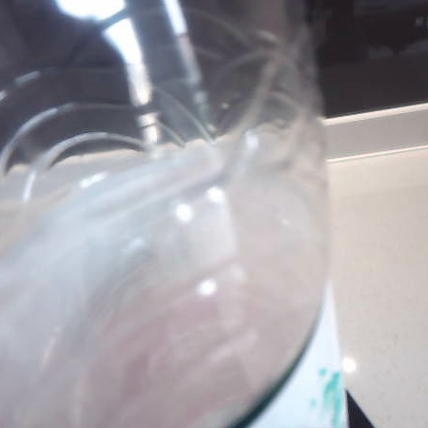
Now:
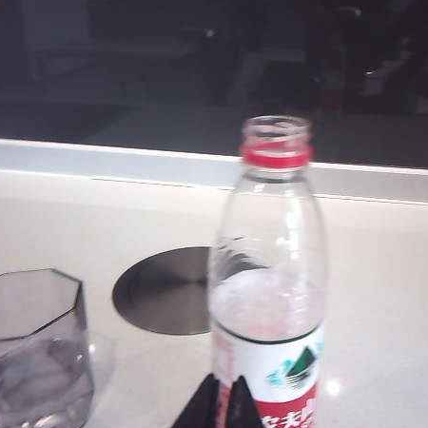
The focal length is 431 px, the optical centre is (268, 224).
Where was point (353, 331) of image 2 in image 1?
[372, 350]
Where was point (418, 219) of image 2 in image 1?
[413, 168]
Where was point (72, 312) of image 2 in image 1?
out of view
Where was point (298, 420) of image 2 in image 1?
out of view
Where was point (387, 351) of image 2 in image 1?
out of view
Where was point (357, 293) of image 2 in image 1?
[363, 287]
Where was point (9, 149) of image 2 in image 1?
out of view
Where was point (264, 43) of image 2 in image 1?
out of view
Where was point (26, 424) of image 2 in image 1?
out of view
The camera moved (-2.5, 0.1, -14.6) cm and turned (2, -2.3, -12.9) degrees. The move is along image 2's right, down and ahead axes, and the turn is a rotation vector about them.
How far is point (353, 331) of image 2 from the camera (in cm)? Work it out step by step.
Same point in image 1: (372, 350)
Lens distortion: small
With the camera's turn undone = (372, 350) rotated by (-2, 2.3, 12.9) degrees = (358, 390)
Shift in y = 390 - 331 = 59 px
Pixels from centre = 390 - 224 = 166 px
Depth = (focal length · move down - pixels from centre · move ahead) / shift = (431 · 0.1 - 166 · (-14.6)) / 59 = (43.1 - (-2423.6)) / 59 = 2466.7 / 59 = 41.8 cm
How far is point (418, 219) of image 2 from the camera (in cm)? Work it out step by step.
Same point in image 1: (413, 168)
Lens distortion: small
With the camera's turn undone = (413, 168) rotated by (-2, 2.3, 12.9) degrees = (439, 218)
Shift in x = 439 - 418 = 21 px
Pixels from centre = 439 - 268 = 171 px
Depth = (focal length · move right - pixels from centre · move ahead) / shift = (431 · (-2.5) - 171 · (-14.6)) / 21 = (-1077.5 - (-2496.6)) / 21 = 1419.1 / 21 = 67.6 cm
